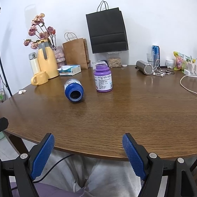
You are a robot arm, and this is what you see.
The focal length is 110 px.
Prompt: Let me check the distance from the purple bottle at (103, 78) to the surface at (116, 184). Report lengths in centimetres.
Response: 33.3 centimetres.

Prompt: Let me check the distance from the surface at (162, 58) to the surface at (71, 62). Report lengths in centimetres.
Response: 77.2 centimetres.

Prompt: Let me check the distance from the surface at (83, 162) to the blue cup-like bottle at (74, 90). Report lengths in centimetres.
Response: 23.3 centimetres.

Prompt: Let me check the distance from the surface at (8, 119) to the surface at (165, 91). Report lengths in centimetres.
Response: 62.0 centimetres.

